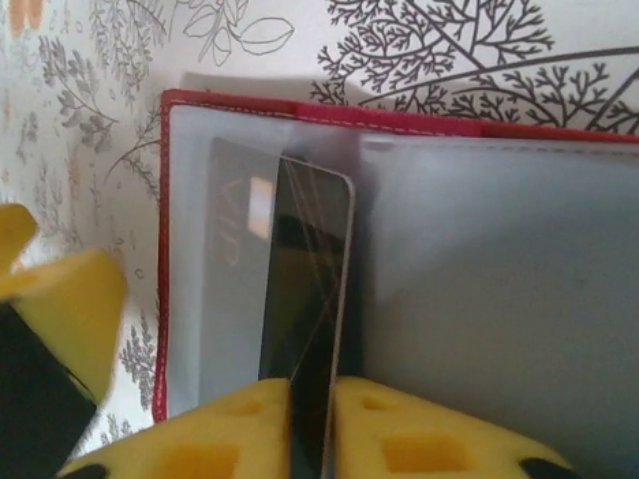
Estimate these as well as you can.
Hit the open card holder at (548,309) from its left side, as seen in the image: would it move toward the picture's middle?
=> no
For the shortest reach from an image edge to the open card holder at (548,309), should the arm enter from the left or right edge?
=> right
